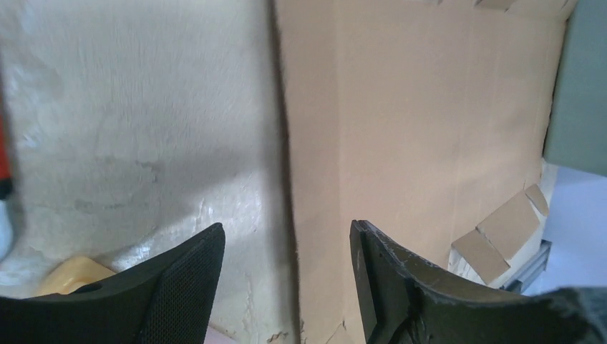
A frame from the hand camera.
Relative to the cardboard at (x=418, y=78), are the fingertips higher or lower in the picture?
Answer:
lower
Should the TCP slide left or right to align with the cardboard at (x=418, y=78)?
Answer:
right
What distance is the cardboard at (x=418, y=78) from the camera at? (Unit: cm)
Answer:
25.8 centimetres
